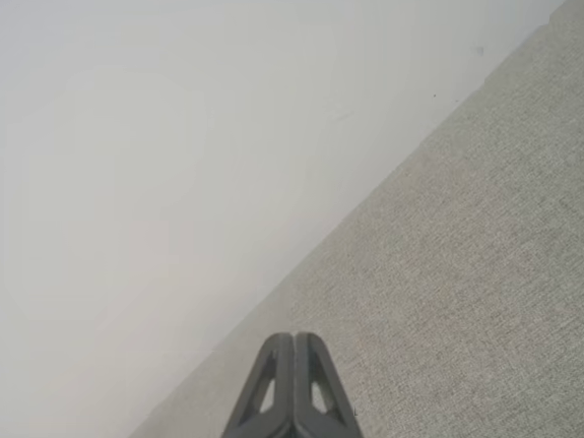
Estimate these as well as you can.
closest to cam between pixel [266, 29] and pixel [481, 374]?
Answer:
pixel [481, 374]
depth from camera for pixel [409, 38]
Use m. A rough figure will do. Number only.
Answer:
0.53
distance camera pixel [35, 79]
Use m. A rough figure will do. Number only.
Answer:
0.48
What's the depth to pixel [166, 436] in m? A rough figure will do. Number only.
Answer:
0.48
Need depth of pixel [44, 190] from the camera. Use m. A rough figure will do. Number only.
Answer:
0.52
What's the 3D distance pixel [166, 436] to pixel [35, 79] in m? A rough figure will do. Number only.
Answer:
0.37
